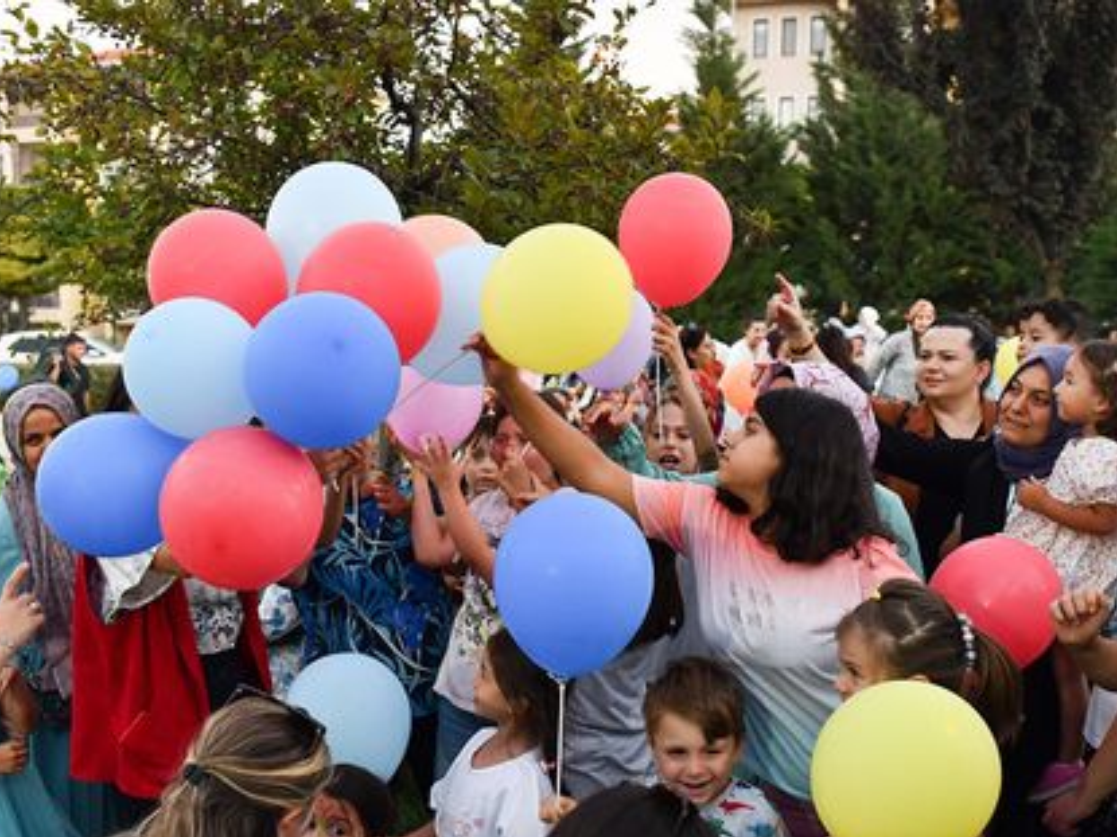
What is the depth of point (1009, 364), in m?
7.445
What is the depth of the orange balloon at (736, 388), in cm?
610.4
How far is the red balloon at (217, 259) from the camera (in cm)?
308.0
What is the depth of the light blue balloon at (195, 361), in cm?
279.1
